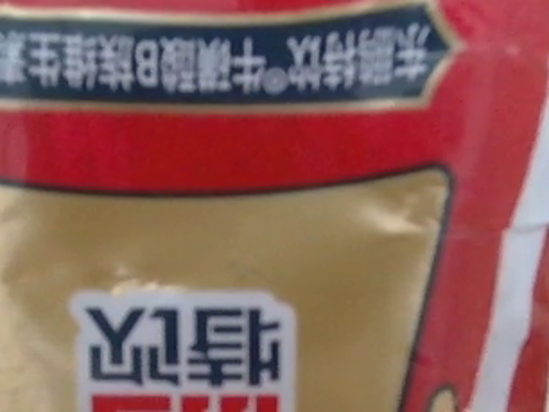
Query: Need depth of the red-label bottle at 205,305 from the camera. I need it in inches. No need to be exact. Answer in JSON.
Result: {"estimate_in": 2}
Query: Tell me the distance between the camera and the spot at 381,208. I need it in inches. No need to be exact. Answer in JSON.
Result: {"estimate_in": 2}
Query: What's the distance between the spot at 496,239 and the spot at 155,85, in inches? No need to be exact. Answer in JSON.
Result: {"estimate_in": 1}
